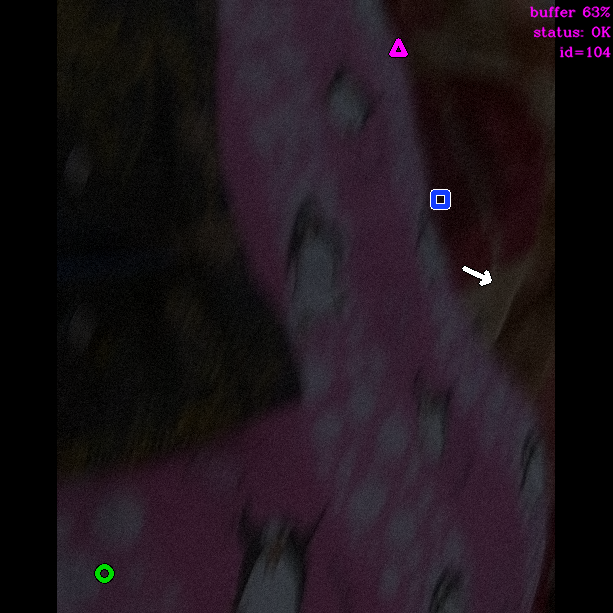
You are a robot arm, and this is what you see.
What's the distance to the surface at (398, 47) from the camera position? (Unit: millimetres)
327 millimeters.

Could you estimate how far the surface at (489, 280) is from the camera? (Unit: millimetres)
522 millimeters.

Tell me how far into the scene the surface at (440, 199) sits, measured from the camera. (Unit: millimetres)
513 millimeters.

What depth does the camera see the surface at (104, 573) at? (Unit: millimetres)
97 millimeters.

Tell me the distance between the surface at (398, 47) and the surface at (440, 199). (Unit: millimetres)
223 millimeters.

